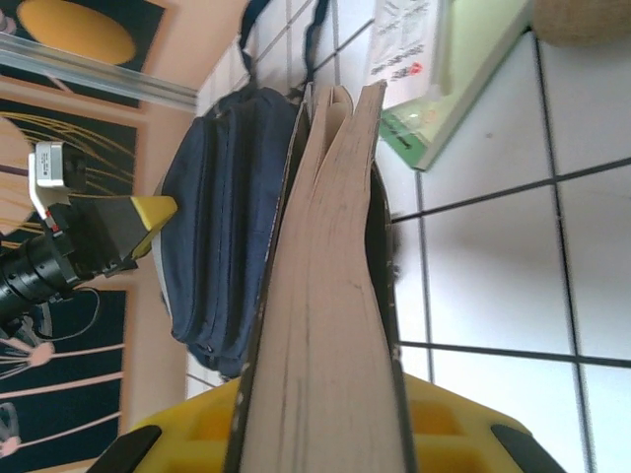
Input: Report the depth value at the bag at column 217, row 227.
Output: Approx. 352 millimeters
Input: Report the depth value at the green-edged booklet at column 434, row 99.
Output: Approx. 275 millimeters
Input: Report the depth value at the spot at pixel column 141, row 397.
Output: Approx. 757 millimeters
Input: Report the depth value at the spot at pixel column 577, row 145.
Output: Approx. 215 millimeters
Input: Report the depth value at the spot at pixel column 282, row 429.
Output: Approx. 54 millimeters
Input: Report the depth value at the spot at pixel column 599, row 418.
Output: Approx. 197 millimeters
